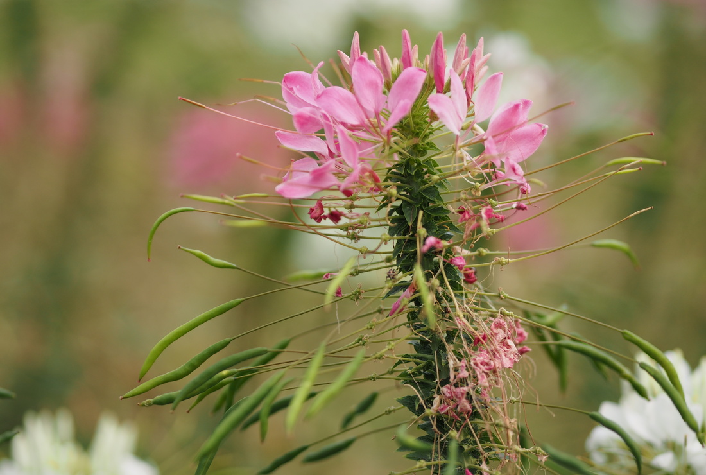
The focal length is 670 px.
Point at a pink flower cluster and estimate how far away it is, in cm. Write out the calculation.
Pixel: (387, 106)
Endpoints: (277, 132), (529, 102)
Size in the image = √((529 − 277)² + (132 − 102)²) = 254 px
Real size ≈ 10.9 cm
Distance = focal length × real size / size in the image = 670 × 10.9 / 254 = 28.8 cm
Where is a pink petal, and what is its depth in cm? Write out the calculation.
Pixel: (307, 178)
Endpoints: (275, 190), (334, 164)
Size in the image = √((334 − 275)² + (190 − 164)²) = 64 px
Real size ≈ 2.6 cm
Distance = focal length × real size / size in the image = 670 × 2.6 / 64 = 27.2 cm
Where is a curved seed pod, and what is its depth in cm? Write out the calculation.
Pixel: (181, 369)
Endpoints: (120, 397), (232, 341)
Size in the image = √((232 − 120)² + (397 − 341)²) = 125 px
Real size ≈ 5.1 cm
Distance = focal length × real size / size in the image = 670 × 5.1 / 125 = 27.3 cm
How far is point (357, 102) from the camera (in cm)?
28.1
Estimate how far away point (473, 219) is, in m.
0.29
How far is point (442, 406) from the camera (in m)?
0.28
